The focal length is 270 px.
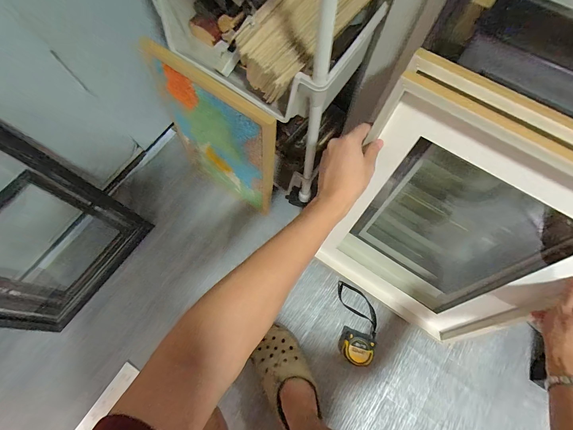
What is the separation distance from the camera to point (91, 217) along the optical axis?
745 millimetres

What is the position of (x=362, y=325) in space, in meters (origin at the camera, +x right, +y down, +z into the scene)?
(0.187, 0.270, 0.668)

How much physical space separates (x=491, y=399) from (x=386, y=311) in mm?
297

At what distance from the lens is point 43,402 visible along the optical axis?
70.4 centimetres

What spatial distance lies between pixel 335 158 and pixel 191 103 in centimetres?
32.9

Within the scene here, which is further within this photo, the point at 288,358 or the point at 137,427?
the point at 288,358

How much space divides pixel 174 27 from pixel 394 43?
13.88 inches

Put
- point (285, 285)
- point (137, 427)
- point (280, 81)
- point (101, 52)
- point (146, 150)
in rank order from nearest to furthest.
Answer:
point (137, 427) → point (285, 285) → point (280, 81) → point (101, 52) → point (146, 150)

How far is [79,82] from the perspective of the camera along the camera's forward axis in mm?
531

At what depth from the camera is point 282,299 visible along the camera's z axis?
0.309 metres

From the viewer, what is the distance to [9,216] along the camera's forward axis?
556mm

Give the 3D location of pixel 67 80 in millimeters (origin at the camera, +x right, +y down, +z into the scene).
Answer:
(-405, -248, 504)

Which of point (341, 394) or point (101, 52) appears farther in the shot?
point (341, 394)

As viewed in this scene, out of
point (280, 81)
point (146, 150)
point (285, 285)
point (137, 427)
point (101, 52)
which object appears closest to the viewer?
point (137, 427)

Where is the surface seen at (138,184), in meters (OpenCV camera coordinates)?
(-0.442, -0.092, 0.815)

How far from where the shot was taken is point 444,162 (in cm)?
79.6

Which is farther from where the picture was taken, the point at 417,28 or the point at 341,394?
the point at 341,394

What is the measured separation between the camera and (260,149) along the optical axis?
0.491m

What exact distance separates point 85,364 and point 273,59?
0.897 meters

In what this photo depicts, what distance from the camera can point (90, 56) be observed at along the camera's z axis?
52.7cm

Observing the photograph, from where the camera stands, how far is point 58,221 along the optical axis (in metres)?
0.668

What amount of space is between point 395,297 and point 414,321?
65 millimetres

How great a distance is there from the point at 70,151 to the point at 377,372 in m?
0.864
